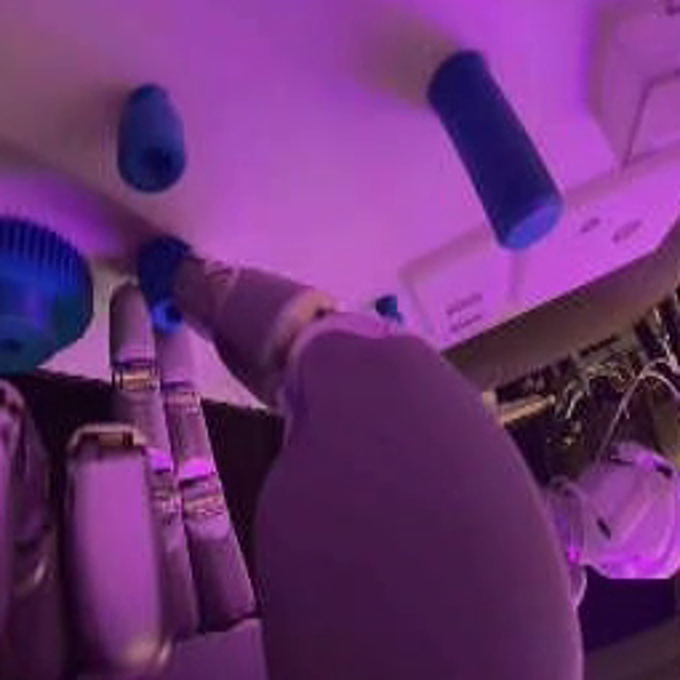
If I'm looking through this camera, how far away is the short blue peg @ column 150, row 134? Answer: about 2.3in
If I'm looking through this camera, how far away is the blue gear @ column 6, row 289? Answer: about 3.0in
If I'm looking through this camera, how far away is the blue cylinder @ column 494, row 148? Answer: about 3.0in
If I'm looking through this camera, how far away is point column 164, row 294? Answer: about 4.2in
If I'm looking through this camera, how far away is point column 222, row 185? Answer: about 3.9in
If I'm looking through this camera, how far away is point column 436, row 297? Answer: about 8.1in
